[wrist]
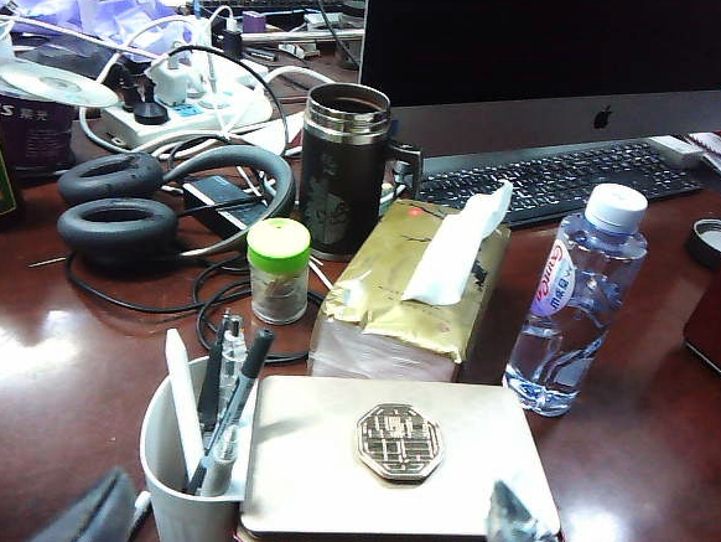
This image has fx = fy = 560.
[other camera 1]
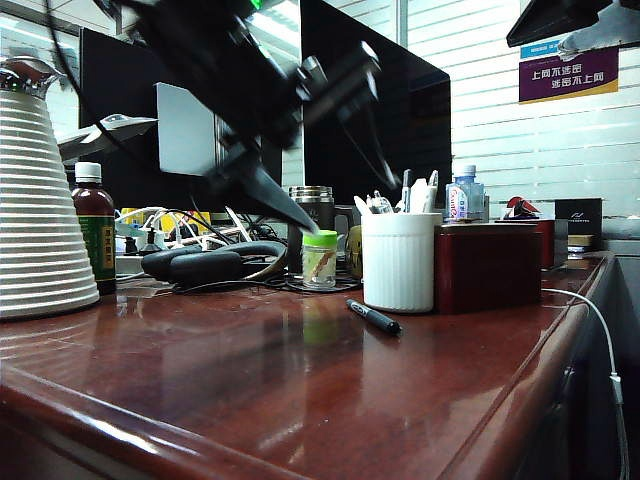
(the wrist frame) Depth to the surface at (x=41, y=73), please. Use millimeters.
620
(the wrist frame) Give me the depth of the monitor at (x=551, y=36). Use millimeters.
584
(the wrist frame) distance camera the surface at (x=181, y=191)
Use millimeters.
625
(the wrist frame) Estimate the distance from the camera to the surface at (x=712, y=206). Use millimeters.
729
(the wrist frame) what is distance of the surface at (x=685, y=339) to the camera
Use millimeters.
507
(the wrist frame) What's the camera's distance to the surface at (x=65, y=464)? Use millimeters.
361
